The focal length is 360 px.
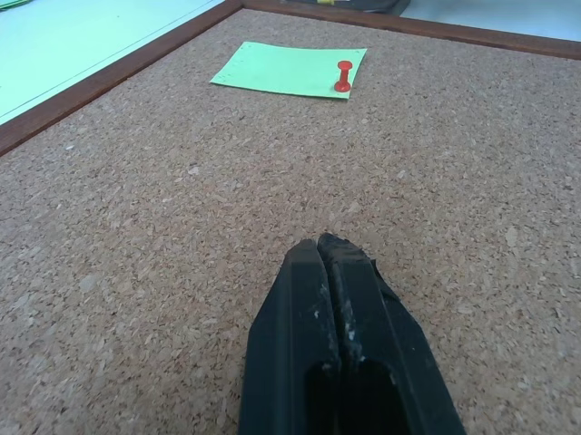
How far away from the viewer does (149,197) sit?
0.423 feet

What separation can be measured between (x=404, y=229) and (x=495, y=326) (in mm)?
37

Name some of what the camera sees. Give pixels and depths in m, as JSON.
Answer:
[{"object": "green note", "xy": [290, 69], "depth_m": 0.189}, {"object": "red pushpin", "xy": [343, 76], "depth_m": 0.171}]

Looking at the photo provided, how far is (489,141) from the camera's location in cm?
14.4

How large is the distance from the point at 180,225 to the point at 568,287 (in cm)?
11.9

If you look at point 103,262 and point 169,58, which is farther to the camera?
point 169,58

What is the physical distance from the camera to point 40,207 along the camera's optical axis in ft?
0.419

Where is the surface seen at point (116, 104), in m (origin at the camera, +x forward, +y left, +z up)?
(0.172, 0.085, 0.057)

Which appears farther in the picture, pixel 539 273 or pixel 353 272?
pixel 539 273

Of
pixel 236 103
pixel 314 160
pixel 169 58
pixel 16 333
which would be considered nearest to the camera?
pixel 16 333

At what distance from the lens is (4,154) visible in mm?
150

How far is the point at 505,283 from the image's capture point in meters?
0.102

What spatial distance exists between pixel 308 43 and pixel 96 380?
0.649 feet

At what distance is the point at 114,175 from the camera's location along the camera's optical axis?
138mm

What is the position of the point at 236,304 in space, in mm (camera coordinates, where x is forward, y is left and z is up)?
(100, 16, -23)

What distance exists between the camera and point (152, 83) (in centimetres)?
18.5

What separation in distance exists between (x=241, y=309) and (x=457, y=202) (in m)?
0.080

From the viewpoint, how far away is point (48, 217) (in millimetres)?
124
